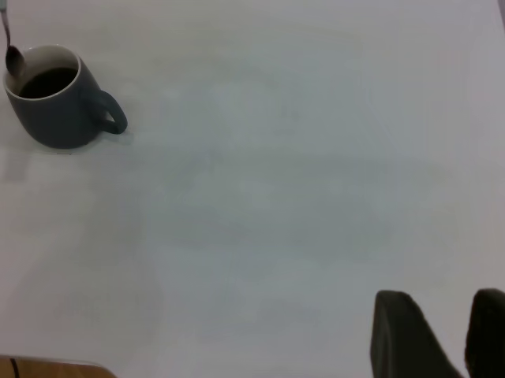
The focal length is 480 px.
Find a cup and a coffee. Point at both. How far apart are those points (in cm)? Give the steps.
Cup: pixel (67, 118), depth ≈ 53.1 cm
Coffee: pixel (48, 83), depth ≈ 55.7 cm
Offset in the image plane ≈ 5.5 cm
Depth offset = 55.7 - 53.1 = 2.6 cm
Total distance = sqrt(offset in the image plane^2 + depth offset^2) = sqrt(5.5^2 + 2.6^2) = 6.1 cm
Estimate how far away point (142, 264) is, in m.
0.503
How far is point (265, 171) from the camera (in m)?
0.561
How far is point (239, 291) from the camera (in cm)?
48.8
